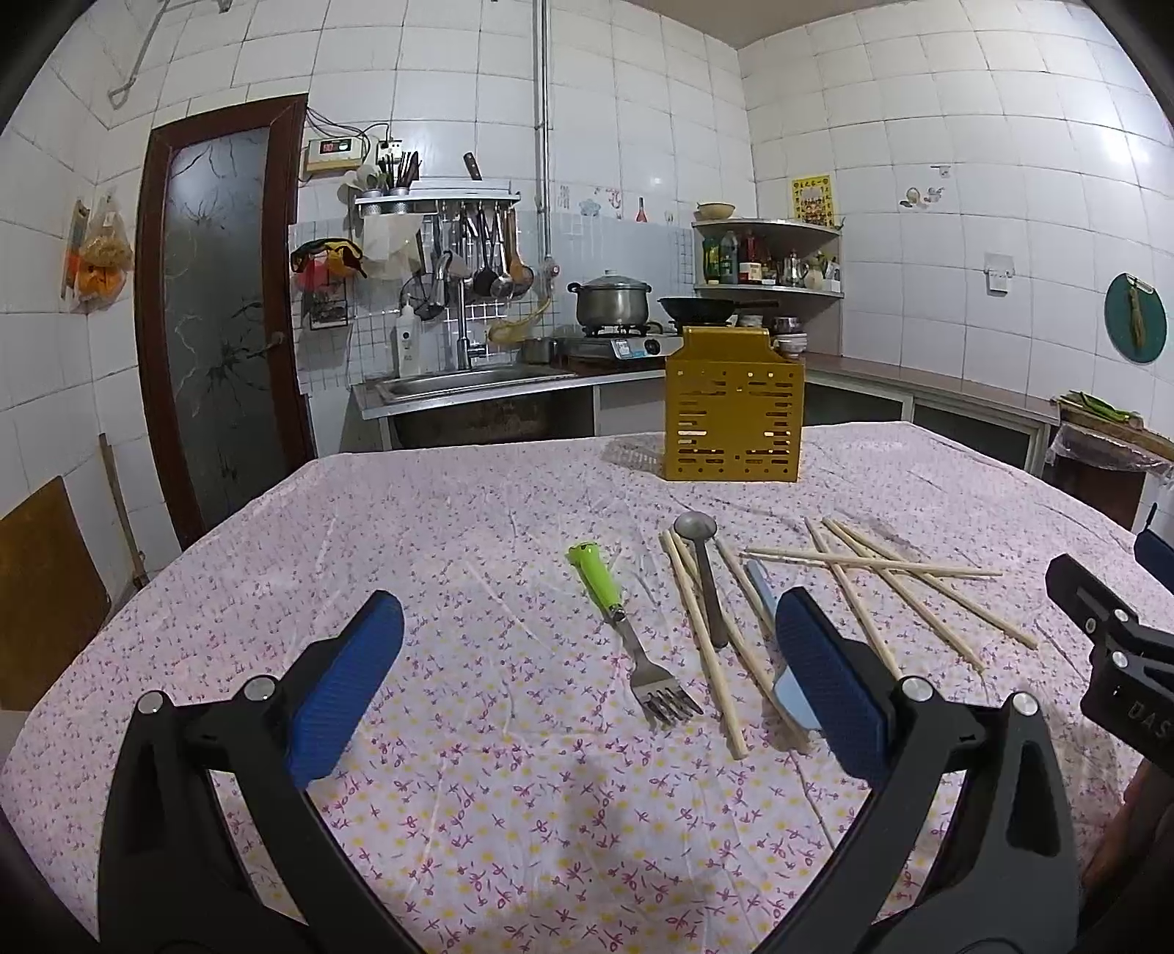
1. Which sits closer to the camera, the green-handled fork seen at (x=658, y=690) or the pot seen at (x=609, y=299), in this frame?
green-handled fork
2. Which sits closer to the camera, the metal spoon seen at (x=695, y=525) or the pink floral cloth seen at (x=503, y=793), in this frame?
pink floral cloth
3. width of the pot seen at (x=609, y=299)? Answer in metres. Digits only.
0.233
